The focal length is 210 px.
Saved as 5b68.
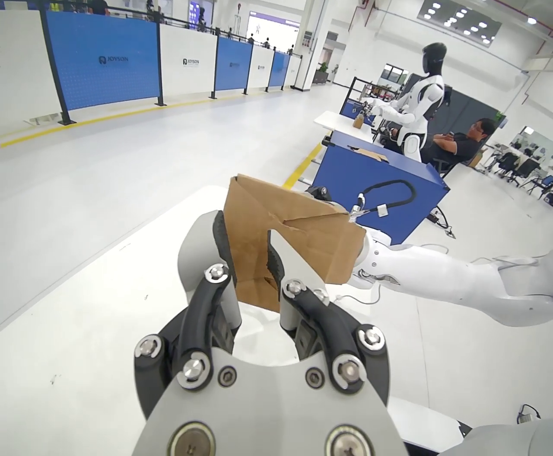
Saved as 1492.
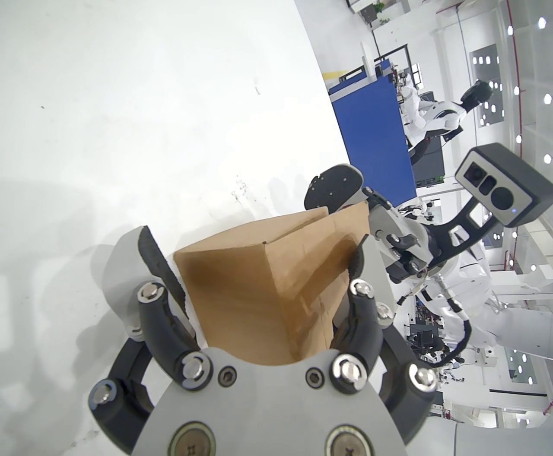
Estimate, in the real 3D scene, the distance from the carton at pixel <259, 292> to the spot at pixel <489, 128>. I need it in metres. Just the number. 9.57
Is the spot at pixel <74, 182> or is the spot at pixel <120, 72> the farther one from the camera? spot at pixel <120, 72>
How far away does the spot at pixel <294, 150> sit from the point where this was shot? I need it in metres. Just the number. 0.30
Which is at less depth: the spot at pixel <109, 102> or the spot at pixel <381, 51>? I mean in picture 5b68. spot at pixel <109, 102>
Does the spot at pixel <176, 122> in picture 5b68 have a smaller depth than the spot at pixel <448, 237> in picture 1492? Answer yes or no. no
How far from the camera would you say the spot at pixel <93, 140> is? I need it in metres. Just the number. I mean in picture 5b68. 2.01
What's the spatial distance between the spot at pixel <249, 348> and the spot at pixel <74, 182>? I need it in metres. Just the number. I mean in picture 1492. 0.13
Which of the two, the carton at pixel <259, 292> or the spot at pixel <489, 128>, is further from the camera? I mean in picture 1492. spot at pixel <489, 128>
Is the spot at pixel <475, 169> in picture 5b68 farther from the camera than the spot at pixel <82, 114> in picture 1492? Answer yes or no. yes
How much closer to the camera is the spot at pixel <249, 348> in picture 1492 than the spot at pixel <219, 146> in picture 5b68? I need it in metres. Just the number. 2.47
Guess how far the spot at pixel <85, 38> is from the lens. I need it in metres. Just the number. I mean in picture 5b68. 1.90
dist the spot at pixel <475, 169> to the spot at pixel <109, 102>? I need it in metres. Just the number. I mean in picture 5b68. 8.17
